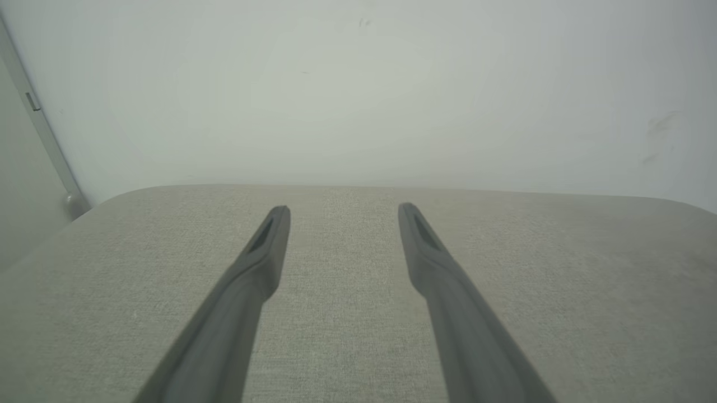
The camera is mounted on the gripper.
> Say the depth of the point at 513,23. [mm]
513 millimetres
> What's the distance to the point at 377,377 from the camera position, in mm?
195 millimetres
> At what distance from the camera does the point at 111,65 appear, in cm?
50.7 centimetres
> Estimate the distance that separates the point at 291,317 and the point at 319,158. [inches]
16.7 inches
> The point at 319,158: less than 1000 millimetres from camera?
yes
